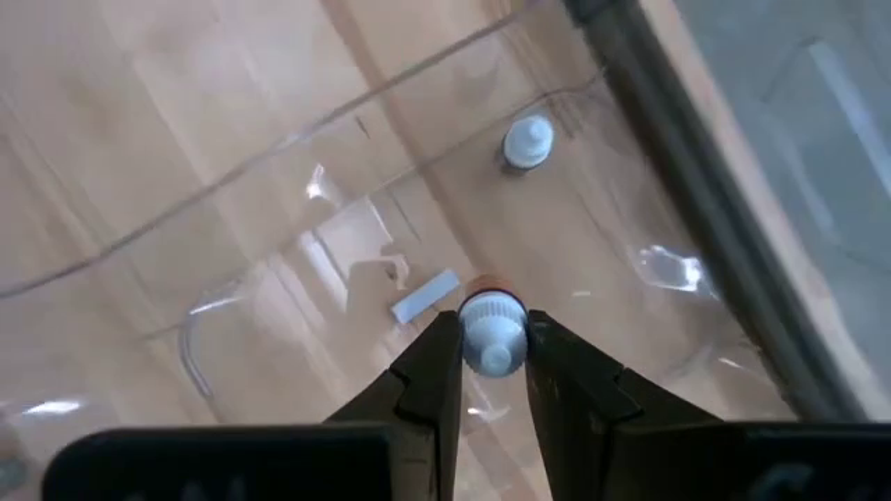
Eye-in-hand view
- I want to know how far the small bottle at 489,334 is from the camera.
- About 9.6 cm.
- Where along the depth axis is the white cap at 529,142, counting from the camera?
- About 15.8 cm.
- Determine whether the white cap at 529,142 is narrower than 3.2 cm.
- Yes.
